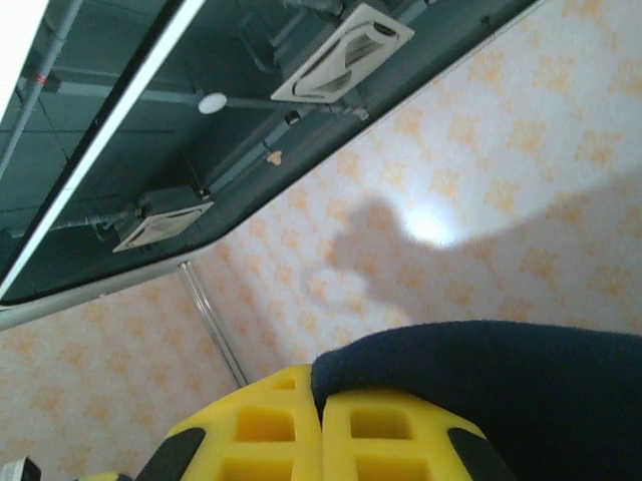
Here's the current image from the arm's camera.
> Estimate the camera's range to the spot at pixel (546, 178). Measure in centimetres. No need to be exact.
Somewhere near 58 cm.
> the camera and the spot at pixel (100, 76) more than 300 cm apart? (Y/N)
N
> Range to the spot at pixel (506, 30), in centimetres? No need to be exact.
It's about 56 cm away.
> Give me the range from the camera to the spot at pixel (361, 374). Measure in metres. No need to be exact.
Close to 0.08 m.
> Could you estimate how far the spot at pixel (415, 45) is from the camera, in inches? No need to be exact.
Depth: 81 in.
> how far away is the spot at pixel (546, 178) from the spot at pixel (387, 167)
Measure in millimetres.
Looks like 250 mm.
